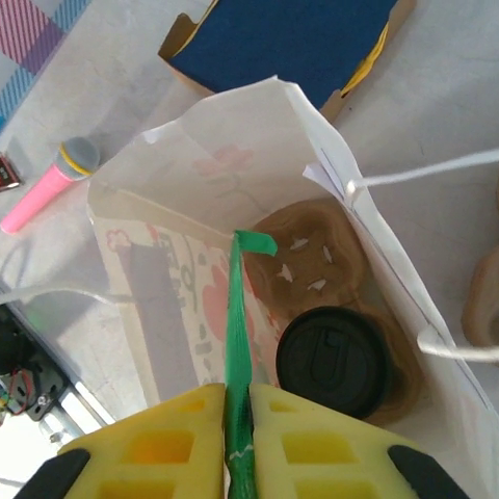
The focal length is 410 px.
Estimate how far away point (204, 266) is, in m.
0.31
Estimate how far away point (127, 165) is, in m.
0.22
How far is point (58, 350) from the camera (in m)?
0.52
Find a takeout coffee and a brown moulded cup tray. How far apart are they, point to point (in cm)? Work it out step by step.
Takeout coffee: pixel (333, 359), depth ≈ 30.3 cm
Brown moulded cup tray: pixel (303, 260), depth ≈ 43.8 cm
Gap in the image plane ≈ 7.0 cm
Depth gap = 43.8 - 30.3 = 13.5 cm
Distance = √(gap in the image plane² + depth gap²) = √(7.0² + 13.5²) = 15.2 cm
